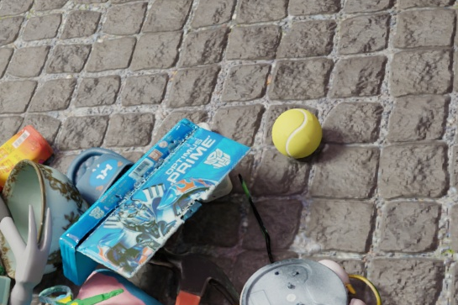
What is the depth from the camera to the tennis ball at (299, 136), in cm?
102.1
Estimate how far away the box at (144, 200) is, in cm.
95.1
